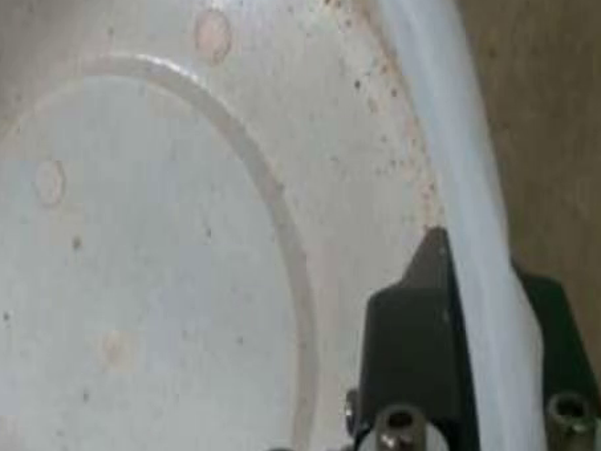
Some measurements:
How much distance separates the camera from the surface at x=138, y=320? Measure in meters. Roughly is fine. Reply in plain English. About 0.19 m from the camera.
Can the camera see the white container right now? Answer yes or no. Yes.
How far away from the viewer does the surface at x=13, y=239 sit? Measure in meters. Roughly is fine. Reply in plain English. Roughly 0.20 m from the viewpoint.
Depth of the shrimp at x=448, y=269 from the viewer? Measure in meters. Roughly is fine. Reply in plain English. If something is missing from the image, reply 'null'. null
